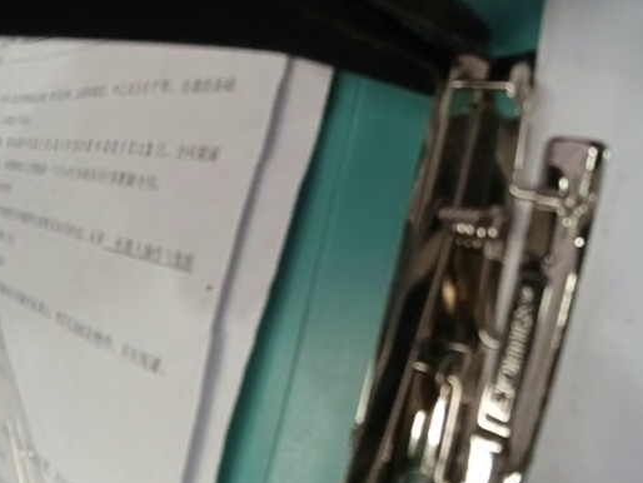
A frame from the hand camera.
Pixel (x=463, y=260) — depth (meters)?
around 0.107 m

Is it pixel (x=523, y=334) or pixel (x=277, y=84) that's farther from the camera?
pixel (x=277, y=84)

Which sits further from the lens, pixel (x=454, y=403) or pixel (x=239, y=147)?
pixel (x=239, y=147)

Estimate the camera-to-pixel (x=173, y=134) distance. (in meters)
around 0.165 m

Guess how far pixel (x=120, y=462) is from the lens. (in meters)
around 0.157 m

